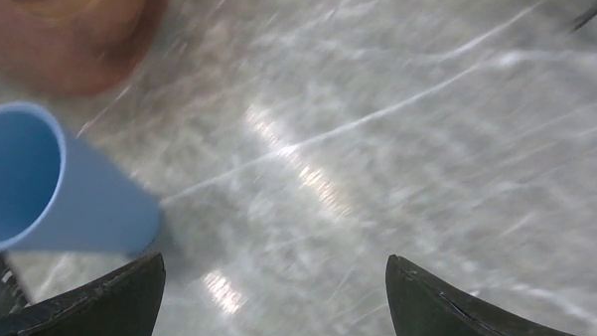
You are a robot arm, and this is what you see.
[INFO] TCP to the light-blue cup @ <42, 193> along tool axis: 0.112 m
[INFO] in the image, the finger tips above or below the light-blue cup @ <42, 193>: below
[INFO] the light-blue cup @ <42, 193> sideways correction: left 0.174 m
